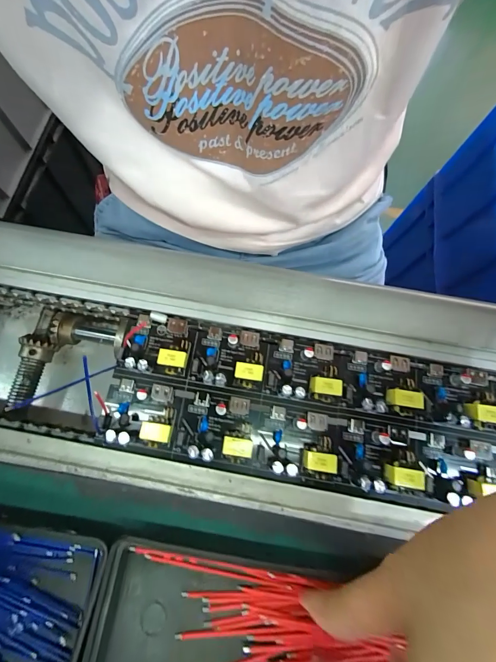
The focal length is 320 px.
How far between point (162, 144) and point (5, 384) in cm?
27.2

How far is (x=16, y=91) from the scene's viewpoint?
0.604m

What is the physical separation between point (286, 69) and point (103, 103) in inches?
5.18

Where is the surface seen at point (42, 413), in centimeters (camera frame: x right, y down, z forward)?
(-18.7, 7.4, 28.5)

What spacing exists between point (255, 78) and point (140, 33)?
0.072 meters

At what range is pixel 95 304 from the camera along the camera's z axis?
23.2 centimetres

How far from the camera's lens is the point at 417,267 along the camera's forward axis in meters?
0.824

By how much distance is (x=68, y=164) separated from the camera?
0.776 m

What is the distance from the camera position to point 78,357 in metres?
0.322

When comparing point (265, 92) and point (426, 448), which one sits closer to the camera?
point (265, 92)

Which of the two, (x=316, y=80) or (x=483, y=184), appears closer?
(x=316, y=80)

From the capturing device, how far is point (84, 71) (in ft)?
0.641

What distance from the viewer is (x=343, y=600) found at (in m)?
0.149

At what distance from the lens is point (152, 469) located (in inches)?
7.94

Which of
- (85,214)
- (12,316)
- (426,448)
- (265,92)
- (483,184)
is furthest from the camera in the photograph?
(85,214)

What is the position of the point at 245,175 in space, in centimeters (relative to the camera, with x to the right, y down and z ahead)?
(-0.3, -12.6, 25.3)

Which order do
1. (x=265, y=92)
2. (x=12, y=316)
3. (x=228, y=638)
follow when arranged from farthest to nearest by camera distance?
(x=12, y=316), (x=265, y=92), (x=228, y=638)

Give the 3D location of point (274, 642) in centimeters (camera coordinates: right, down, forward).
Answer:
(1.2, 15.4, 17.0)

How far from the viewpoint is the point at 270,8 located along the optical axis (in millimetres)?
160

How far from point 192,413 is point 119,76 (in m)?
0.224

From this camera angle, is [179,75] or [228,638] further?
[179,75]

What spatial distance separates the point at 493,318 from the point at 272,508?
19.9 centimetres

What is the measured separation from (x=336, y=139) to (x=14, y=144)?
0.725m
